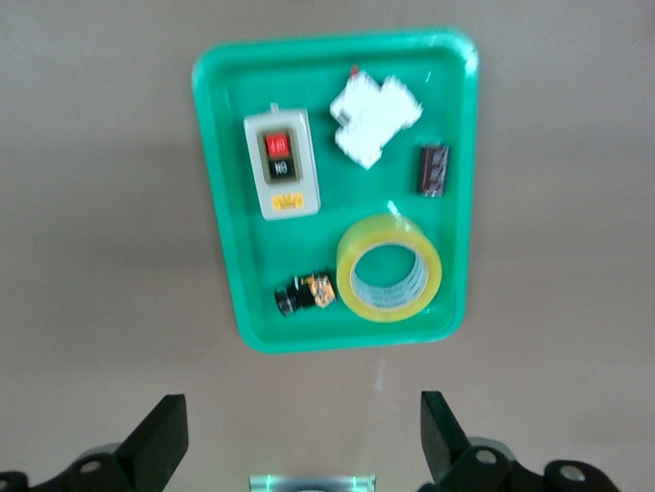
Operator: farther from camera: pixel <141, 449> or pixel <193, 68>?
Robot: pixel <193, 68>
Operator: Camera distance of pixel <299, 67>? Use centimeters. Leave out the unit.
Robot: 37.9
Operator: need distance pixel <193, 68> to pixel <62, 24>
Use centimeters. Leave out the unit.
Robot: 12.9
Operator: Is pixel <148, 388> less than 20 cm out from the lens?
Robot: No.
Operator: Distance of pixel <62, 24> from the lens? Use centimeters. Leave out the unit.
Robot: 36.4
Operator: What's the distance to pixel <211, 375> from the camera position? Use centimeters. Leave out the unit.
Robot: 52.1
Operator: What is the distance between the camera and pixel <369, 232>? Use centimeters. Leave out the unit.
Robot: 40.8
